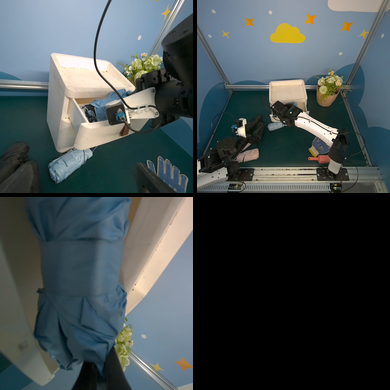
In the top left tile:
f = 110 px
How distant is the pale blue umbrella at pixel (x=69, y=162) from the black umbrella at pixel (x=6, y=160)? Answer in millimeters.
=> 166
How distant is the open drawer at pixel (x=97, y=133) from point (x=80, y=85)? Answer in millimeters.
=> 124
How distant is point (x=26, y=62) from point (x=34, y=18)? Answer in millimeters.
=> 183
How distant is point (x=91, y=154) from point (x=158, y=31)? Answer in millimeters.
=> 769
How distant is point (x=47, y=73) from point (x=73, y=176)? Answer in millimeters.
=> 480
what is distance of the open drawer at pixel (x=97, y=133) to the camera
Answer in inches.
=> 9.0
